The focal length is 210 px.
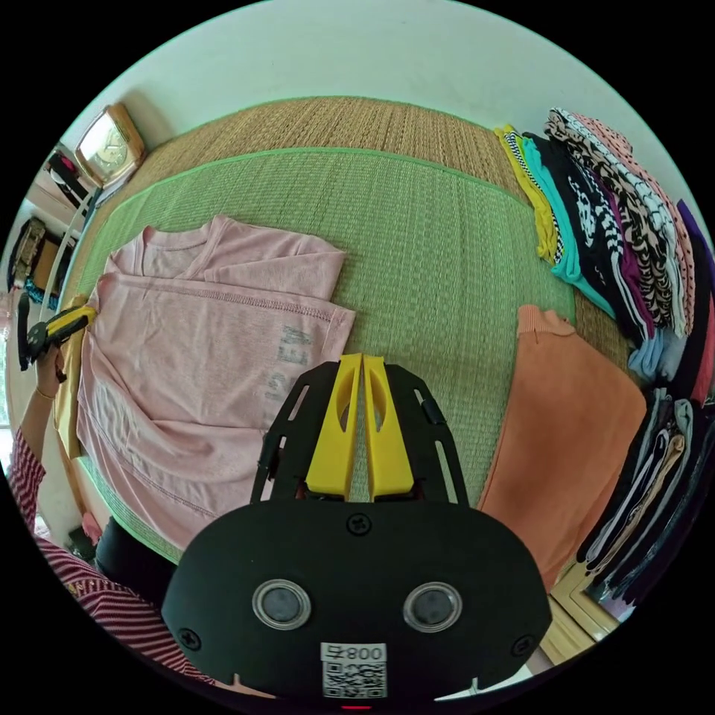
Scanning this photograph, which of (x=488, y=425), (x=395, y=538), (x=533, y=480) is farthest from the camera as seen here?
(x=488, y=425)

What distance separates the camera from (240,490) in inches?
9.54

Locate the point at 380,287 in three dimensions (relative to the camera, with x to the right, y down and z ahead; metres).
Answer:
(0.026, -0.102, 0.266)

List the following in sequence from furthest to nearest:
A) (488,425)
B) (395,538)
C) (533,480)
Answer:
(488,425)
(533,480)
(395,538)

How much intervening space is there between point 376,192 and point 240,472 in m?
0.47

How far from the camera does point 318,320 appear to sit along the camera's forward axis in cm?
25.4

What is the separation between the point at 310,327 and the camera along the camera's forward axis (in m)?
0.25

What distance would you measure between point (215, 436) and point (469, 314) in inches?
15.41

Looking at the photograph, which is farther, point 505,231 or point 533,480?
point 505,231

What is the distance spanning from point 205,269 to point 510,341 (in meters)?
0.49

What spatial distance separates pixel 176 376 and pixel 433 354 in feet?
1.25

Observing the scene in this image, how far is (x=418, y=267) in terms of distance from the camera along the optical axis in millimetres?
268

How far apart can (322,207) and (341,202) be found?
3.2cm

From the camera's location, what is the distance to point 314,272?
25.7cm

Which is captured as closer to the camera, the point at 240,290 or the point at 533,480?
the point at 533,480

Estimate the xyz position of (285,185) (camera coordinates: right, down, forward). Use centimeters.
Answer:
(-13.0, -31.3, 27.3)

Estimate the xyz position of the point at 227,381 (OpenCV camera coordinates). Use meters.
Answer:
(-0.177, 0.022, 0.249)

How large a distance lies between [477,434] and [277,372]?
280 mm

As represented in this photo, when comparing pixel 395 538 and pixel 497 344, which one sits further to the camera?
pixel 497 344

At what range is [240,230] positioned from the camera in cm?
25.8

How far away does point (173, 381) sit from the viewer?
25.2 cm

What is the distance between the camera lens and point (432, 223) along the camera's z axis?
0.887 ft

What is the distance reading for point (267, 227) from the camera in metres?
0.27
